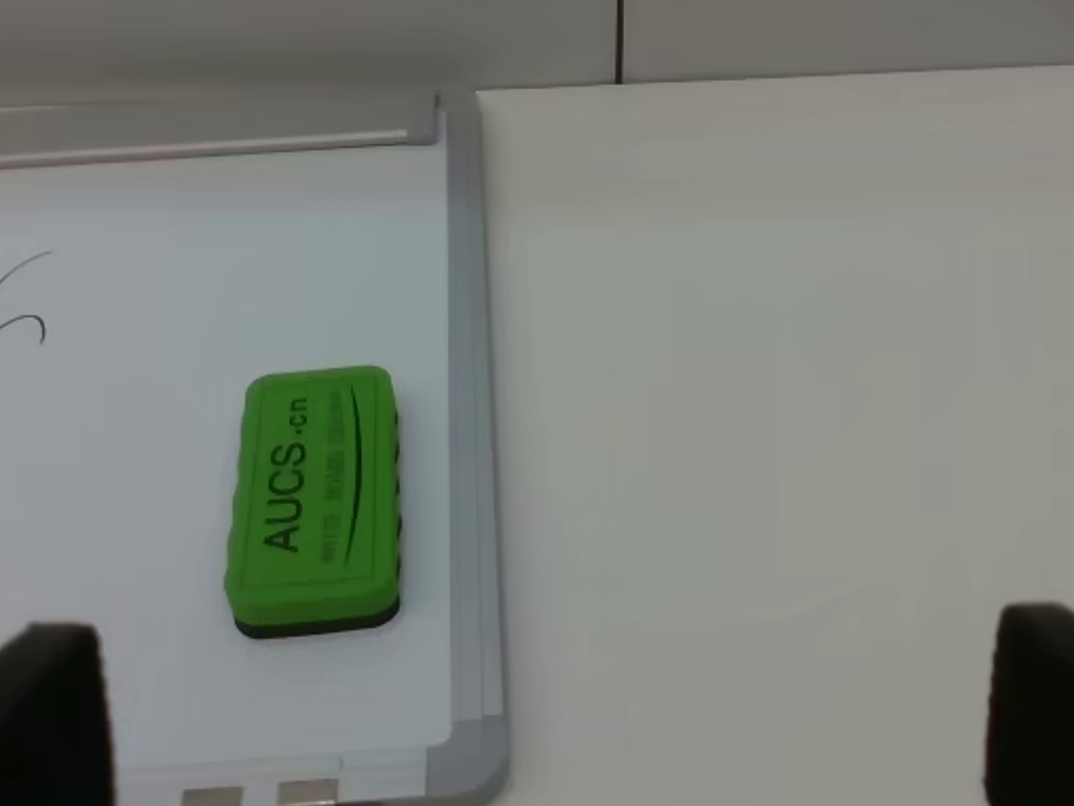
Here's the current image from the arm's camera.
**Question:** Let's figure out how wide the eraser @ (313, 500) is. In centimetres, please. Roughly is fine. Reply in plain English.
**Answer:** It's about 6 cm across.

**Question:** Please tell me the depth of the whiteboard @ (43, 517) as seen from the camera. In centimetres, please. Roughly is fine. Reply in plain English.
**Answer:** I'd say 49 cm.

